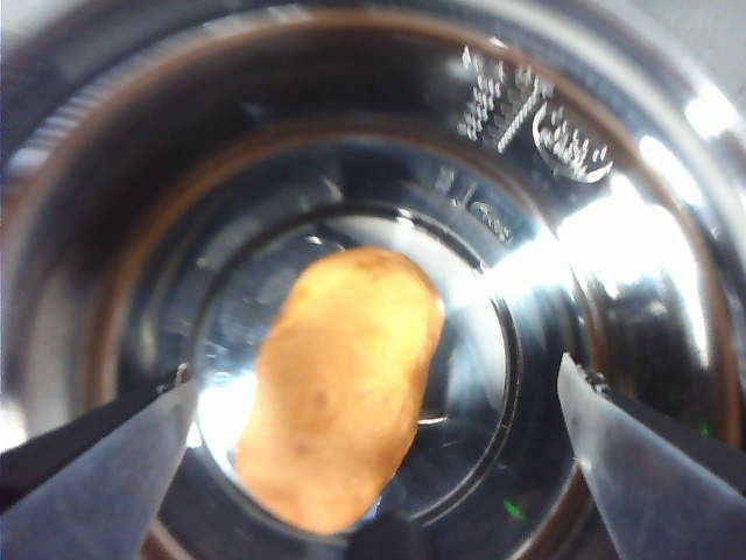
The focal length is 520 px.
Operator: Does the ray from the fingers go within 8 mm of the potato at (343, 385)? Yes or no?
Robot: no
